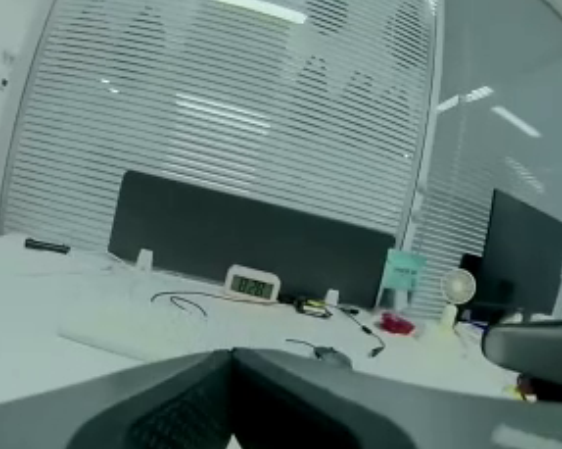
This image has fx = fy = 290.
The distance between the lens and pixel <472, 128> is 101.2 centimeters.
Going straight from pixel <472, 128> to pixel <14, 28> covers 302.8 centimeters.
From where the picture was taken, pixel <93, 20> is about 64.0 centimeters away.
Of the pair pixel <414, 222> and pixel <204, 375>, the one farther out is pixel <414, 222>.
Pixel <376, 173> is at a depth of 93.5 centimeters.
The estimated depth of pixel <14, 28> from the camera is 144.1 centimeters.
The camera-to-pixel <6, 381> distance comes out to 22.0 centimeters.
